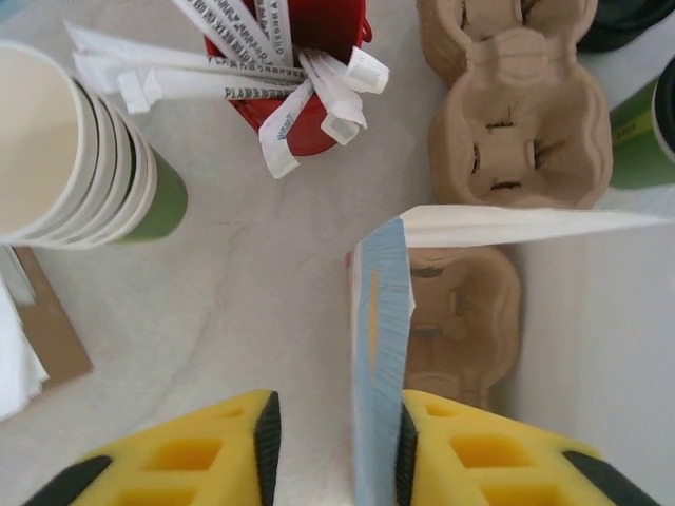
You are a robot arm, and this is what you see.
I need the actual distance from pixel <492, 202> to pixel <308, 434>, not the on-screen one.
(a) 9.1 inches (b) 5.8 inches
(a)
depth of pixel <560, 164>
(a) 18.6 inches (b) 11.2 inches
(b)
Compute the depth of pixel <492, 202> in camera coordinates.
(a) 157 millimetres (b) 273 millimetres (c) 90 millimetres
(b)
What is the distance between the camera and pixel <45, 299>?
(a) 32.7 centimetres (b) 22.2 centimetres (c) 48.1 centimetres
(a)
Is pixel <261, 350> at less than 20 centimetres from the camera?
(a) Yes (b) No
(b)
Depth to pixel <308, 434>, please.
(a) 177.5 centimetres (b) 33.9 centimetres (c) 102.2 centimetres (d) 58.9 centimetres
(b)
